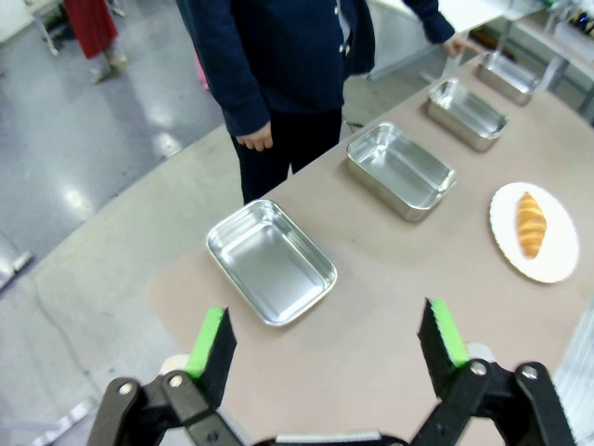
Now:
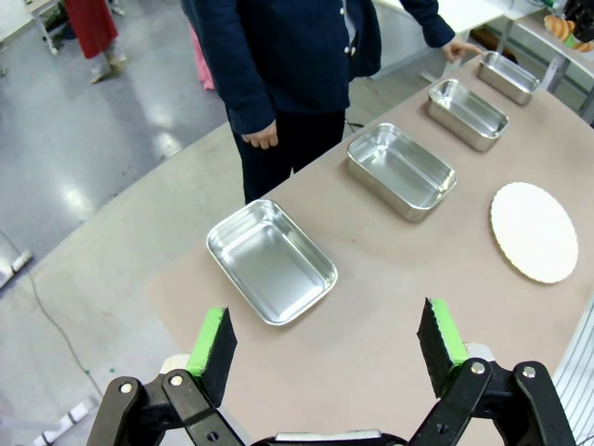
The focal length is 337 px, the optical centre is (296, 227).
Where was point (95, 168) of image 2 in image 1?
[95, 169]
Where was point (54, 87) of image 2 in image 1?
[54, 88]
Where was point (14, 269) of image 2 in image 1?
[15, 269]
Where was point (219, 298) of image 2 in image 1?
[219, 298]
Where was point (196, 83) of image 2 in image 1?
[195, 83]
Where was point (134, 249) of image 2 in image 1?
[134, 249]
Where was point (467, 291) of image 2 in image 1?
[466, 291]
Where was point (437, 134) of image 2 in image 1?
[437, 134]
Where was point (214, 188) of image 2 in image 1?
[214, 188]
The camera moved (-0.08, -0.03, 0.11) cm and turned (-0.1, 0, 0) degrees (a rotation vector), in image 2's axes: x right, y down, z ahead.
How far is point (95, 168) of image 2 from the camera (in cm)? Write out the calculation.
Same point in image 1: (95, 169)
Lens distortion: too large to triangulate
Estimated depth ≈ 183.9 cm
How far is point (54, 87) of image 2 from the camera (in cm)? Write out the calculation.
Same point in image 1: (54, 88)
Lens distortion: too large to triangulate
Estimated depth ≈ 237.1 cm
